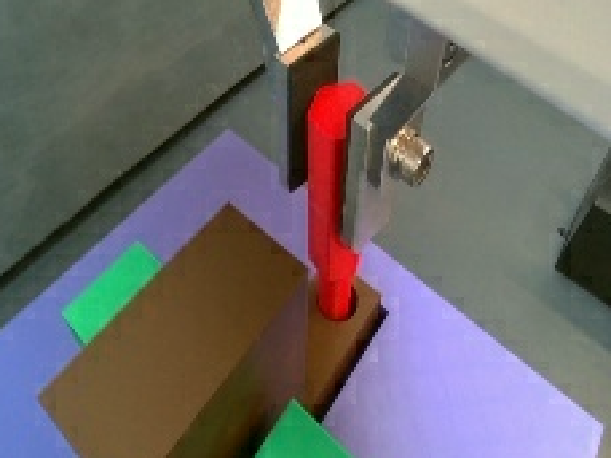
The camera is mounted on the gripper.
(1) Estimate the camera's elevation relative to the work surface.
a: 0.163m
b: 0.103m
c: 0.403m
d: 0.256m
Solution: a: 0.163m
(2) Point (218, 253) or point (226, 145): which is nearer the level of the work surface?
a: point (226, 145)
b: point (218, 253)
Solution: a: point (226, 145)
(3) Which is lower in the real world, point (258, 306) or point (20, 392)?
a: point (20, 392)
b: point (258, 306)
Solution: a: point (20, 392)
